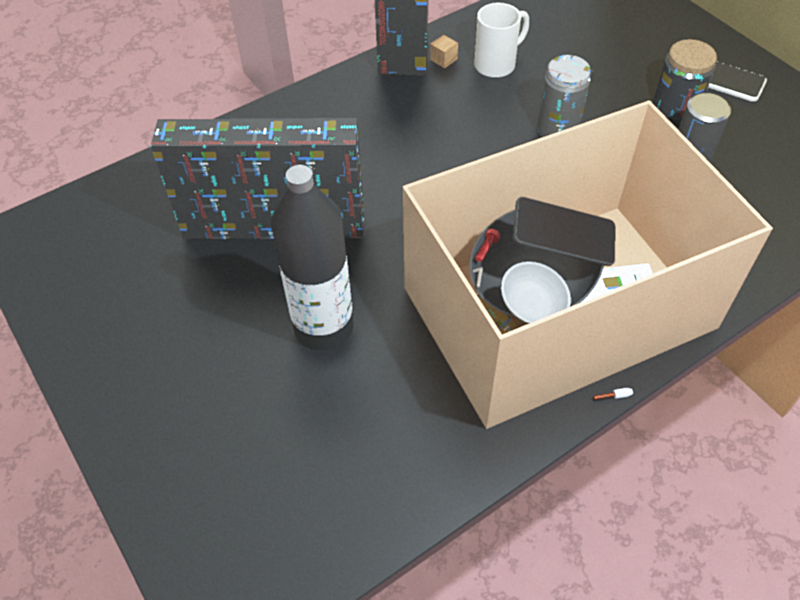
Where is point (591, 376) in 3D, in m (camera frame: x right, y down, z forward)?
(0.261, 0.104, 1.114)

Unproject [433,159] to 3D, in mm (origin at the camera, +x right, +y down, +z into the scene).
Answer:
(57, -239, 1391)

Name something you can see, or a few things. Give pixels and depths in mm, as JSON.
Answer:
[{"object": "phone", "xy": [564, 231], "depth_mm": 1049}, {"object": "plug", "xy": [614, 394], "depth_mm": 1112}]

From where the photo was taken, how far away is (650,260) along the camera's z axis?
1253 mm

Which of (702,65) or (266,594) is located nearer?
(266,594)

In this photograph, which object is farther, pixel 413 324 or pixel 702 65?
pixel 702 65

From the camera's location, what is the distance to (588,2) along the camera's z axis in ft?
5.394

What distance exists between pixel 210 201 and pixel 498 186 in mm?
430

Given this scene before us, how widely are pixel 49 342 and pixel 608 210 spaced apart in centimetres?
87.6

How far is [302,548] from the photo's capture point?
1.003 meters

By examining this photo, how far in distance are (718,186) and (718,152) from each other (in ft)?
1.199

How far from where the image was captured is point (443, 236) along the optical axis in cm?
116.9

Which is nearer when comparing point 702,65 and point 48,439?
point 702,65

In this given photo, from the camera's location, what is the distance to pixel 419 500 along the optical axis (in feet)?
3.402

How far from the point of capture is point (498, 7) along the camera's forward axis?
1.478 meters

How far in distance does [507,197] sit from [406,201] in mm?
177

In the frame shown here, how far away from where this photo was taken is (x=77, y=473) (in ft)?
6.442

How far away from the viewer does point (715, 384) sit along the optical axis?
6.822 feet
